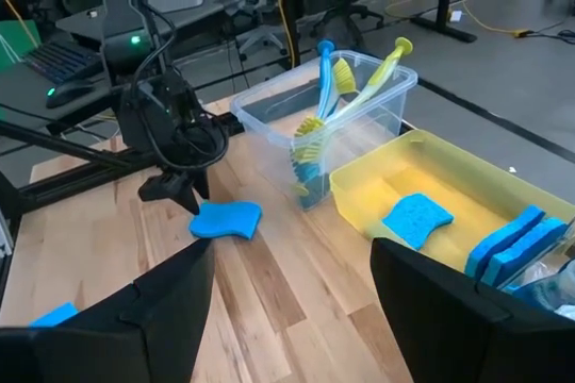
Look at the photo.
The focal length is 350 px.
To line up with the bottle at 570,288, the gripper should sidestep right.
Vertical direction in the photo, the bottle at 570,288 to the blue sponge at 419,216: up.
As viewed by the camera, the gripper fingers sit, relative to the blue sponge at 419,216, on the left.
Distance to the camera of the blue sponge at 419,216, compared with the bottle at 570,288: farther.
